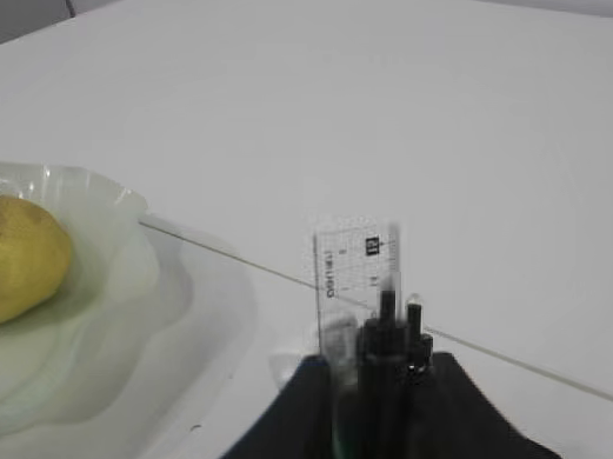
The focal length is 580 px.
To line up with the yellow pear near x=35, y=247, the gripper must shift left.
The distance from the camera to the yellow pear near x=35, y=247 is three hundred eleven millimetres.
